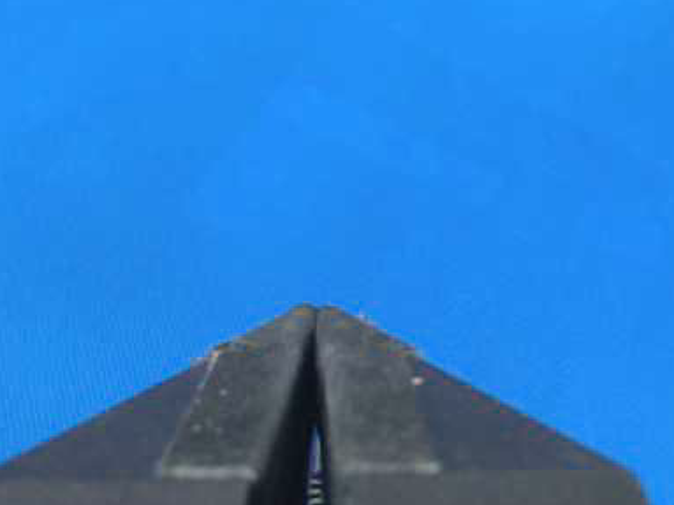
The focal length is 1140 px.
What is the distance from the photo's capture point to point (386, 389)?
0.386ft

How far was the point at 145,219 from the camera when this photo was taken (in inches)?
11.90

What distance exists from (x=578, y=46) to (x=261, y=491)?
1.065 feet

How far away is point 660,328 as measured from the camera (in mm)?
319

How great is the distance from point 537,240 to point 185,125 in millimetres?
106

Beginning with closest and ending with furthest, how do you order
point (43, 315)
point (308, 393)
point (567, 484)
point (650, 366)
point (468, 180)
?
point (567, 484), point (308, 393), point (43, 315), point (650, 366), point (468, 180)

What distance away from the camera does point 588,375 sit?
30.1 centimetres

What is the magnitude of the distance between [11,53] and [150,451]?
0.836 ft

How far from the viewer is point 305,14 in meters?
0.375

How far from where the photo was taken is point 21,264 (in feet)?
0.930

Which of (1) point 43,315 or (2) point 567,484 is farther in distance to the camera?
(1) point 43,315

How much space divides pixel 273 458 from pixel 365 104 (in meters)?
0.253

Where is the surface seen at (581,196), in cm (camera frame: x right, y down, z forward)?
(7.4, -1.7, 34.8)

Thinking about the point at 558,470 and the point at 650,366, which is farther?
the point at 650,366

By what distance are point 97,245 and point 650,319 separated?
15.2 cm

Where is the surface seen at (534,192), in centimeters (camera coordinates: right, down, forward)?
(5.9, -1.8, 34.4)

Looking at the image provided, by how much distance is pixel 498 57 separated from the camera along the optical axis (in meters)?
0.384

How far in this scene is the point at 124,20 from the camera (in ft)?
1.156

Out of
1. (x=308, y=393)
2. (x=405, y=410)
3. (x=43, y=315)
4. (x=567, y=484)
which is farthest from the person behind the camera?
(x=43, y=315)

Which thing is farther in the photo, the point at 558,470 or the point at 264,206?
the point at 264,206

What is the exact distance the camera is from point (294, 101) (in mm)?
346

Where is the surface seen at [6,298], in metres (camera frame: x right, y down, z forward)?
(-0.080, 0.011, 0.276)

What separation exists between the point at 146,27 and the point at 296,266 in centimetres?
10.0
